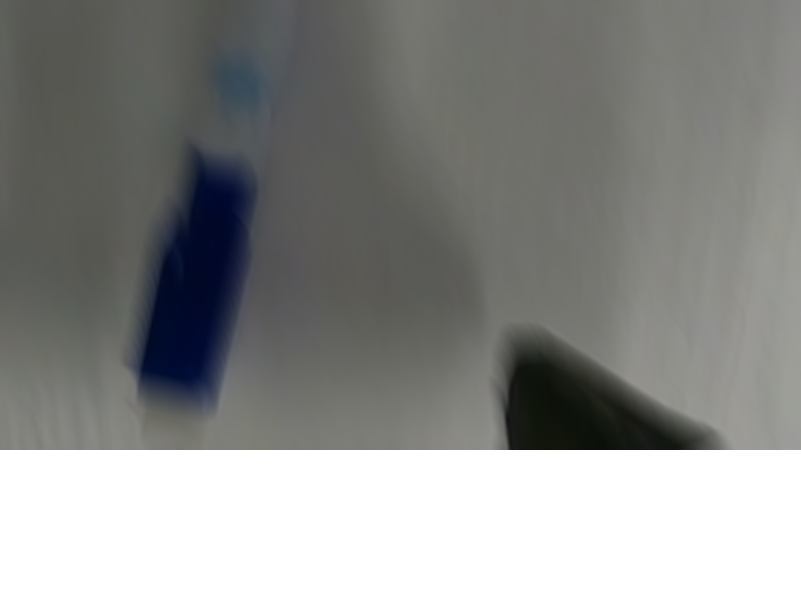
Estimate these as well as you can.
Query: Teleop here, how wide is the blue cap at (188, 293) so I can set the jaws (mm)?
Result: 12
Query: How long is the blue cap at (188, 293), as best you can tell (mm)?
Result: 33
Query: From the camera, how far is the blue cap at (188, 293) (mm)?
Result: 151
